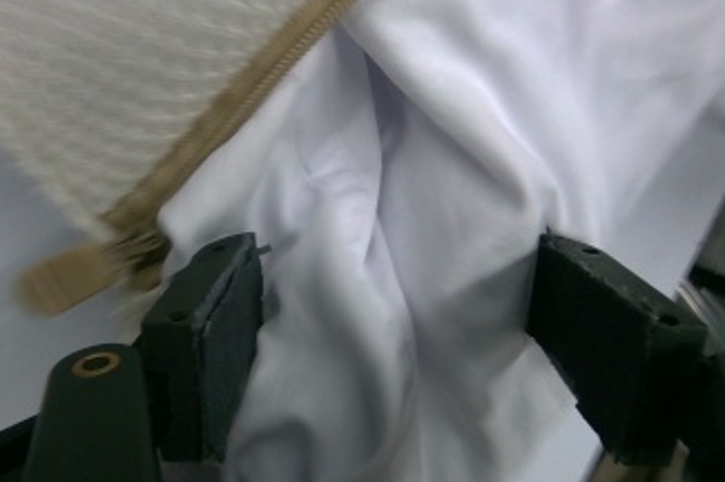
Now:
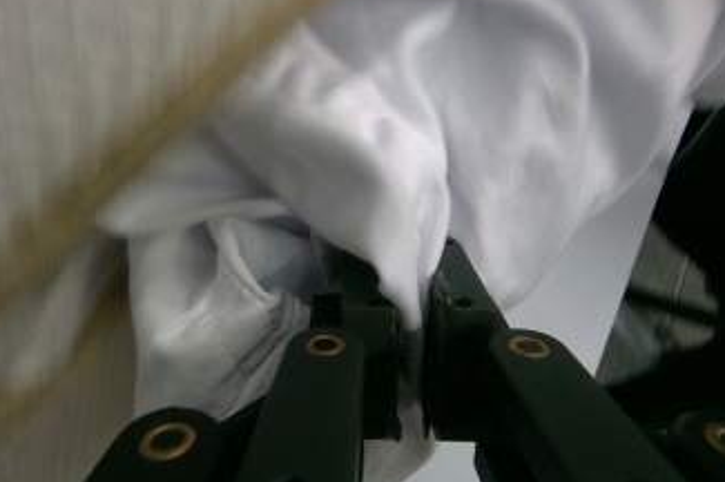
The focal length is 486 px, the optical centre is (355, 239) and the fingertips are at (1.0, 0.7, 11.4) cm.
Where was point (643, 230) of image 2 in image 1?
[720, 198]
